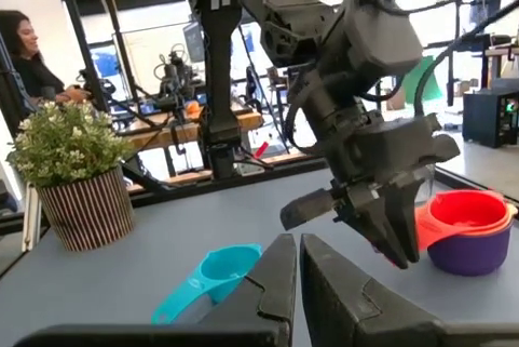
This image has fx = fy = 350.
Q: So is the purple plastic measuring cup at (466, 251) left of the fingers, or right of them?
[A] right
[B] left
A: [A] right
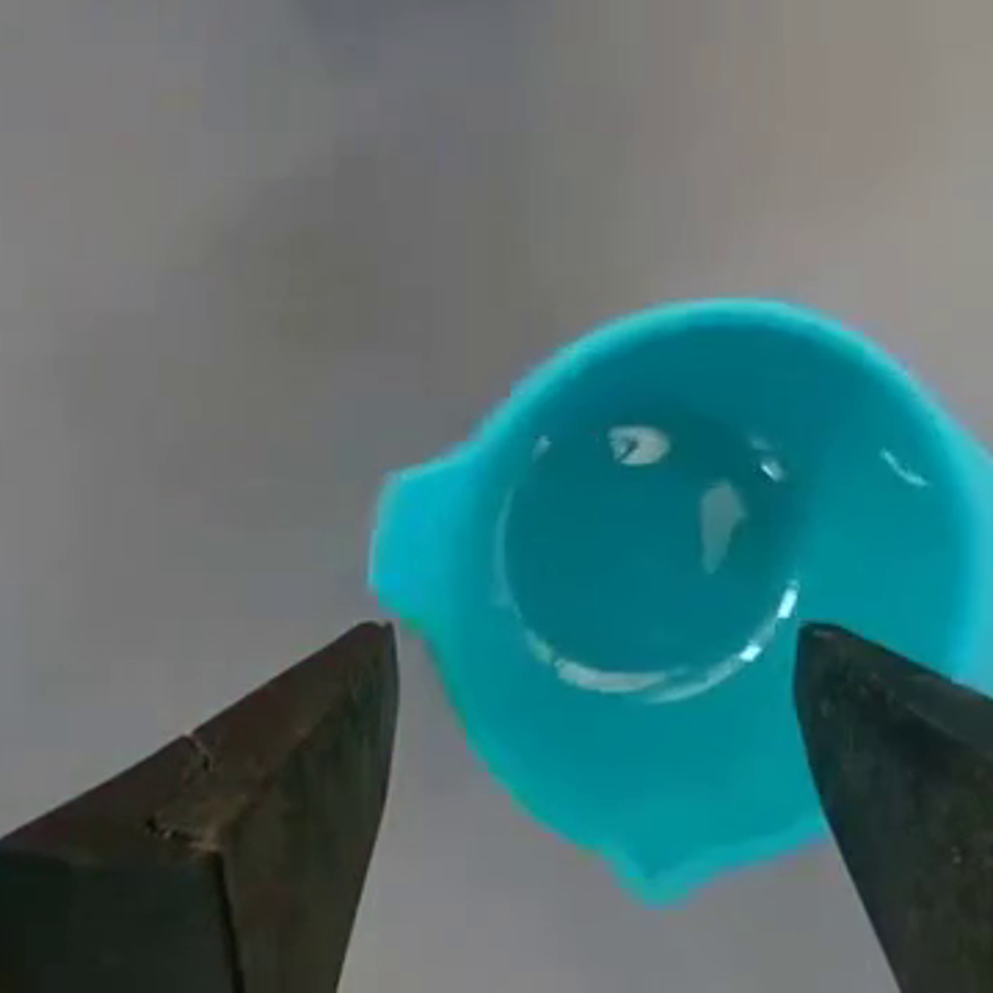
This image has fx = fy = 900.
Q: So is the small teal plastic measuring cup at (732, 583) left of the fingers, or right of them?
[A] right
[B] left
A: [A] right
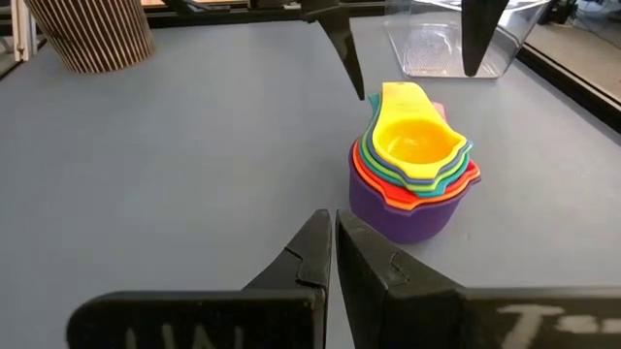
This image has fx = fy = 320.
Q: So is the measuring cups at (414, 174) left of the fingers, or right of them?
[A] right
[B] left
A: [A] right
